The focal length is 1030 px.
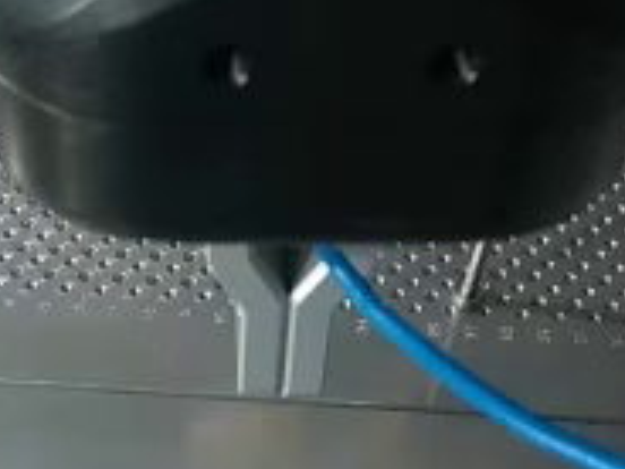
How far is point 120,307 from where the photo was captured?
1.878 ft

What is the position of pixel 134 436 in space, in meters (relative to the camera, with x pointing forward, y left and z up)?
(0.512, 0.090, -0.102)

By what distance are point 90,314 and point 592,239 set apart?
0.305 meters

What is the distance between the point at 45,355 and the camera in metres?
0.542

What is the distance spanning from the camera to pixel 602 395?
56.1 cm

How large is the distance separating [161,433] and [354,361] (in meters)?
0.114

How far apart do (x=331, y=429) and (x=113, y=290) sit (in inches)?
5.92

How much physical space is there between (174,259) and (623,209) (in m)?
0.280

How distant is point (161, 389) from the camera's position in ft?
1.753

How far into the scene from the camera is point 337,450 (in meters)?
0.519

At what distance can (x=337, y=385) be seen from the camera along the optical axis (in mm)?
548

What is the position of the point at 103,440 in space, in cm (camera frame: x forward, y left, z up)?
(50.9, 10.5, -10.4)

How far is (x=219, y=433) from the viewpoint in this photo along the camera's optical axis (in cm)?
51.8

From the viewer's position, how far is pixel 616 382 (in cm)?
56.8

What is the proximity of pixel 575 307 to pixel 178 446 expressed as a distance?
0.803ft

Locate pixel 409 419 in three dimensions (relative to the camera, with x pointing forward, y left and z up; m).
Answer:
(0.537, -0.050, -0.096)

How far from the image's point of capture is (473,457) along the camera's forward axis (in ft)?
1.720
